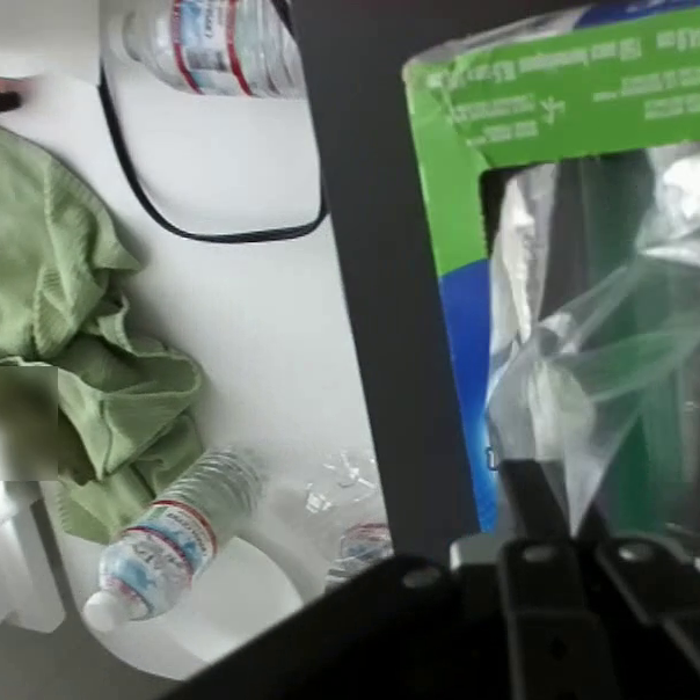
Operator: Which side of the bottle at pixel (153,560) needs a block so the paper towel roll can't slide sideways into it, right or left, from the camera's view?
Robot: Left
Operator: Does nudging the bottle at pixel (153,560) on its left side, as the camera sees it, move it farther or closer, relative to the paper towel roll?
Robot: Farther
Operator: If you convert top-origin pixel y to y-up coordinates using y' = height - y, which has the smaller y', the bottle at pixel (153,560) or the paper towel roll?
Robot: The bottle
